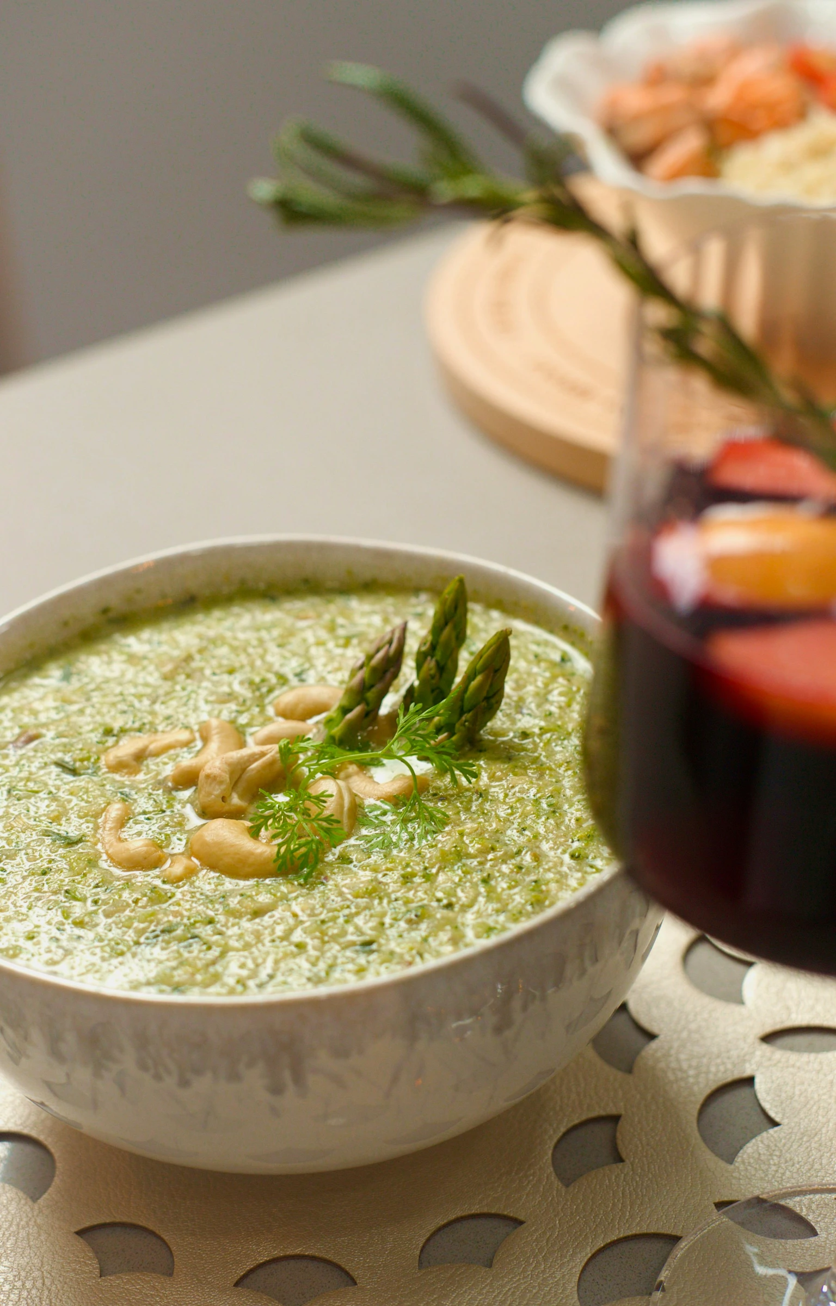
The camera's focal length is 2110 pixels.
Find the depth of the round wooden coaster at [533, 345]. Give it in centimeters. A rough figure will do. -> 74
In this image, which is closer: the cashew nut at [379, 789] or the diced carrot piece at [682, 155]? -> cashew nut
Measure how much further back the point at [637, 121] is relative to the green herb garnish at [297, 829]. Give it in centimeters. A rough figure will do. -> 32
